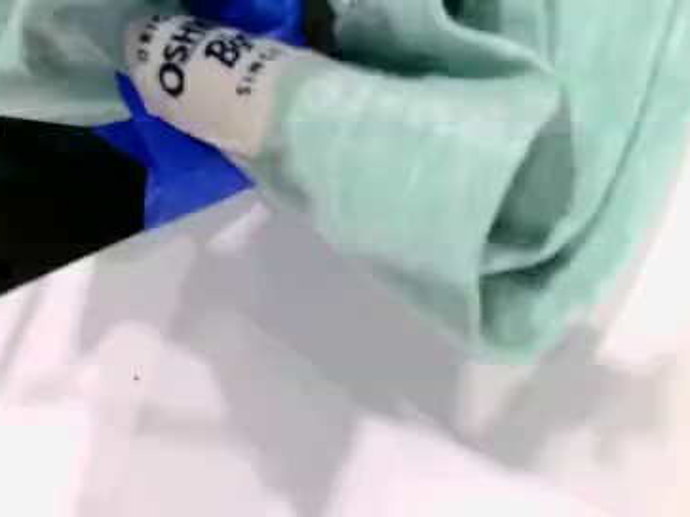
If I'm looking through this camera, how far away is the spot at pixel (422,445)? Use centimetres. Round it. Roughly 12 cm
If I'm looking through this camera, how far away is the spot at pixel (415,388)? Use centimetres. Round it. Roughly 12 cm
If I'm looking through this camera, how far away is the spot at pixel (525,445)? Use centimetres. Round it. Roughly 11 cm
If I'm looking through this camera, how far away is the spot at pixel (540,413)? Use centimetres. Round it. Roughly 11 cm
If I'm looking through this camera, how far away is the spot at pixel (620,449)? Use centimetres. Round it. Roughly 10 cm
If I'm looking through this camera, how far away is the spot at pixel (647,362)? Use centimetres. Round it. Roughly 10 cm
